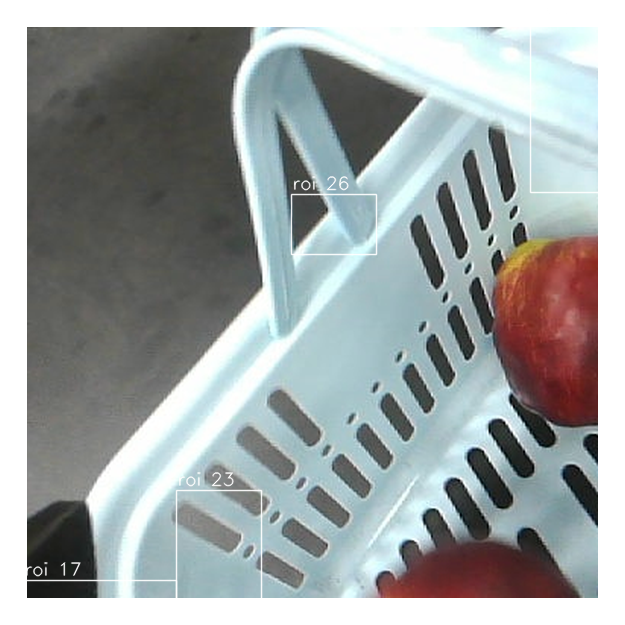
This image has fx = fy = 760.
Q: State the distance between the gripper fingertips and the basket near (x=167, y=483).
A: about 5.8 in
